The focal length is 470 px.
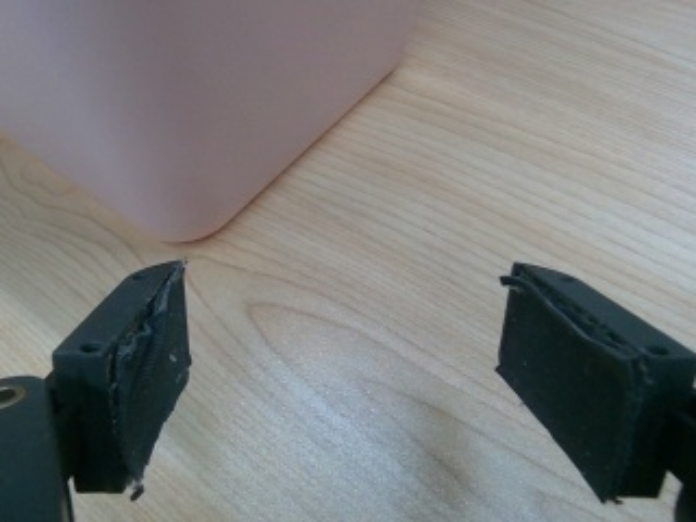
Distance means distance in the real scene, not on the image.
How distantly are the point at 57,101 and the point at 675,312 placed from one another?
184 mm

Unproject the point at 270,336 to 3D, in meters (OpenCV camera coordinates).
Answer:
(-0.023, 0.022, 0.138)

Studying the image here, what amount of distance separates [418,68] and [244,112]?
120 mm

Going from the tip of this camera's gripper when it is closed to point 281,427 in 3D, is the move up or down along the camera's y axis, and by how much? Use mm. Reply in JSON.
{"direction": "down", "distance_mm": 38}

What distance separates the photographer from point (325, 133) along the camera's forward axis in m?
0.182

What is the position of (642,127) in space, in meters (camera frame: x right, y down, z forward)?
(0.117, -0.054, 0.200)

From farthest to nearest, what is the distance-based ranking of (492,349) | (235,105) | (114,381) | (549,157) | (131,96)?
(549,157), (492,349), (235,105), (131,96), (114,381)

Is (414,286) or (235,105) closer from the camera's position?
(235,105)

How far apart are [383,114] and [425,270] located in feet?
0.249

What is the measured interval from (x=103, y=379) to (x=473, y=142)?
0.164 m

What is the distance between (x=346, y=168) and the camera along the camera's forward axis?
0.581ft

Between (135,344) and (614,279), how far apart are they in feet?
0.479

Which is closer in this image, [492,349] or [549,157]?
[492,349]

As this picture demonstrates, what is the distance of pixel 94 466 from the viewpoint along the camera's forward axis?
6.2 centimetres

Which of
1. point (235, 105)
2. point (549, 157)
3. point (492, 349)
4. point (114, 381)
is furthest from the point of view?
point (549, 157)

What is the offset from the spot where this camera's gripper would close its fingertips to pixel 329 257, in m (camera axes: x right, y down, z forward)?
(-0.004, -0.007, 0.042)

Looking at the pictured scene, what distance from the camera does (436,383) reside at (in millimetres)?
134

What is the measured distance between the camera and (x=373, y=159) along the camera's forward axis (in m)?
0.180

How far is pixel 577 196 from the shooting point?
17.6 cm

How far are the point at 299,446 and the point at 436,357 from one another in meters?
0.046

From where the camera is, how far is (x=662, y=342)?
0.070 m

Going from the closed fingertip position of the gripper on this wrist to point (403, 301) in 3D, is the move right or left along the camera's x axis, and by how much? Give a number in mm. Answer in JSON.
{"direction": "right", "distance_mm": 19}

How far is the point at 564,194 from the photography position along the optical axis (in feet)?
0.578

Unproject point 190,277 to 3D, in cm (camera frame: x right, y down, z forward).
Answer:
(-5.0, 0.5, 14.7)

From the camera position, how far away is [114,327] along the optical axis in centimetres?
6.7

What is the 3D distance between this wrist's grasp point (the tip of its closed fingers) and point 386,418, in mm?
40

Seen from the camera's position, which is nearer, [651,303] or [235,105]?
[235,105]
